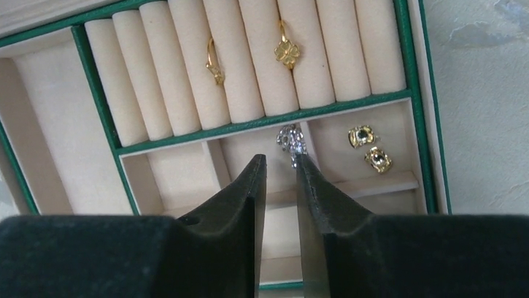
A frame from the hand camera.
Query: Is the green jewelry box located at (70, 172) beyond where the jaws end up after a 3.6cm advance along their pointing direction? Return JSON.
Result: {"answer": false}
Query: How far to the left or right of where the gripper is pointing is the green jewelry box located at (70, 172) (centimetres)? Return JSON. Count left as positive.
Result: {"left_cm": 12.7}
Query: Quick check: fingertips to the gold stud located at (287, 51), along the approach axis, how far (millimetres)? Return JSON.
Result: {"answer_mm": 25}
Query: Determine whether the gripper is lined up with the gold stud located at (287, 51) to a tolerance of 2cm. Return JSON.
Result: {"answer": false}
